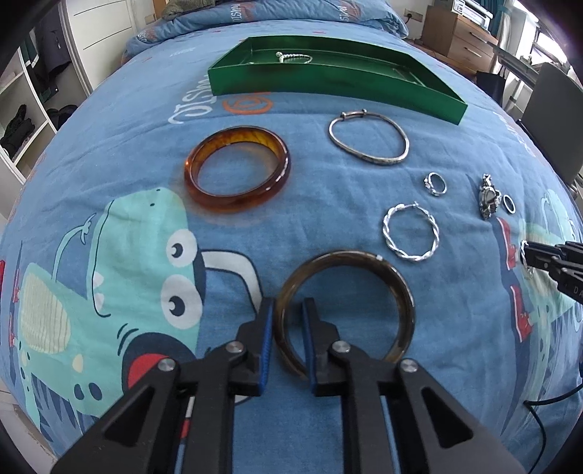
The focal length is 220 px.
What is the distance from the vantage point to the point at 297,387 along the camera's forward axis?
9.7 centimetres

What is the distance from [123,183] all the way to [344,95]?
0.232 metres

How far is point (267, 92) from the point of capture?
0.643 feet

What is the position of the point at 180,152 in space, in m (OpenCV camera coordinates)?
(-0.090, -0.078, 0.159)

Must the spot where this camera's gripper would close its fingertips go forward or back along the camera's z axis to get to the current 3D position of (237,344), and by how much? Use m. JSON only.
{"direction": "back", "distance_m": 0.053}

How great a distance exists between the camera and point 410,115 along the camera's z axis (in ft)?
0.605

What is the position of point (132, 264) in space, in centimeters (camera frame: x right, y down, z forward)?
(-10.4, 1.3, 12.2)

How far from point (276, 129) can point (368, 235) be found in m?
0.114

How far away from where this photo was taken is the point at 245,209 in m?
0.137

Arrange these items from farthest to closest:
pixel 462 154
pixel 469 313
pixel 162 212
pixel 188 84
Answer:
pixel 188 84, pixel 462 154, pixel 162 212, pixel 469 313

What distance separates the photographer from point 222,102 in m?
0.190

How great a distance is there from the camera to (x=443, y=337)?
0.100 metres

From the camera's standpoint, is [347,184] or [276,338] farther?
[347,184]

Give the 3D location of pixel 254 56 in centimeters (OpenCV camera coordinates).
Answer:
(-5.9, -32.0, 27.5)

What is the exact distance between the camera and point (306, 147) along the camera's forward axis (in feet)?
0.518

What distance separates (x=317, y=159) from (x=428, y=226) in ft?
0.299

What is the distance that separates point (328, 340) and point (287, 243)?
62 mm

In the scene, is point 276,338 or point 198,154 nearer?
point 276,338

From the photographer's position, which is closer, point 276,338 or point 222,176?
point 276,338

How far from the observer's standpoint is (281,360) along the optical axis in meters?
0.104

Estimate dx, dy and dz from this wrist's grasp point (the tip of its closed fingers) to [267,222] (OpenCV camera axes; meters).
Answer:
(-0.013, -0.049, 0.003)

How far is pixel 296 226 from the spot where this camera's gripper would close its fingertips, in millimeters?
46

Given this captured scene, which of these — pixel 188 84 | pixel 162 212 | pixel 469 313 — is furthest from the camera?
pixel 188 84

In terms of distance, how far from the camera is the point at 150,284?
0.386 feet

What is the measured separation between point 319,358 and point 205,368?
0.041 m

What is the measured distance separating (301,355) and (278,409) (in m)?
0.032

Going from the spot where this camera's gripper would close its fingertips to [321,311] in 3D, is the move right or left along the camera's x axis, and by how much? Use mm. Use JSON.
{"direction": "right", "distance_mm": 18}
